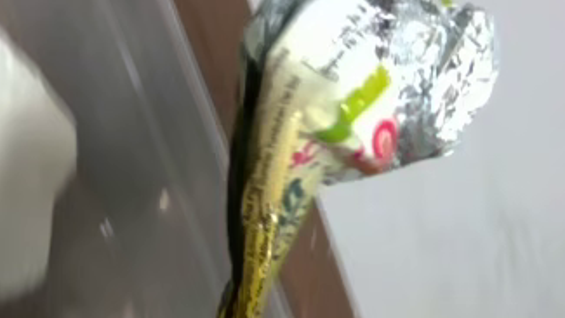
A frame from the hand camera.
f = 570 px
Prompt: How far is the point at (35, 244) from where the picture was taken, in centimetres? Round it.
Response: around 25 centimetres

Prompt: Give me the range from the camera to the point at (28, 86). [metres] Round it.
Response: around 0.25 metres

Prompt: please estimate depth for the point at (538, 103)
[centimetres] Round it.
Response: around 39 centimetres

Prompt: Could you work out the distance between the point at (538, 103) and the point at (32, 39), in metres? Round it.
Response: around 0.31 metres

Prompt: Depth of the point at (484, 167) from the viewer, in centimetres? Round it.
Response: around 42 centimetres

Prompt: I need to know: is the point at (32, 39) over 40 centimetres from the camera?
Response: no

